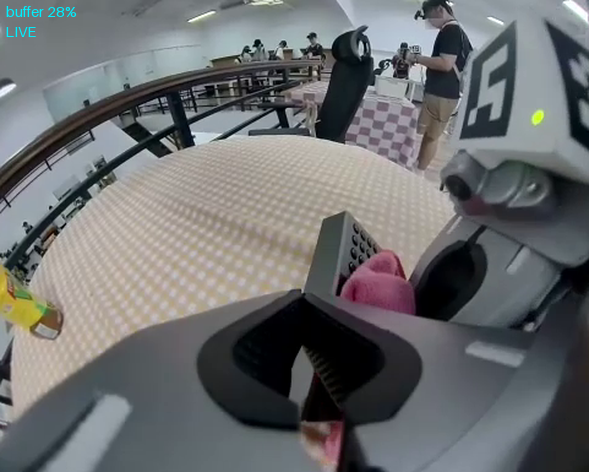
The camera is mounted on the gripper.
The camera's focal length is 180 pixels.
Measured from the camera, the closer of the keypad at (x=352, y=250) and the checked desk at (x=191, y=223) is the keypad.
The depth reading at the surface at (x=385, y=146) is 122.0 cm.
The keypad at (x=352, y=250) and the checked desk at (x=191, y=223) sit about 29.9 cm from each other.
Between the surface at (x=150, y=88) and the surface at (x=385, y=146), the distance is 150.6 cm.
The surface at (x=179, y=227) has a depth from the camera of 31.8 cm.
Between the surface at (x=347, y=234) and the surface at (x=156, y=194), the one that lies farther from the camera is the surface at (x=156, y=194).
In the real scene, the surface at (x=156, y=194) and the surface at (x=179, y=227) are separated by 15.2 cm, point to point.
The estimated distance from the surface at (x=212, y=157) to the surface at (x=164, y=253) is 30.6 cm.
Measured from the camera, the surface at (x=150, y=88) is 49.5 cm away.
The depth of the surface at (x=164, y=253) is 28.5 cm.
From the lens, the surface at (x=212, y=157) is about 46.2 cm away.
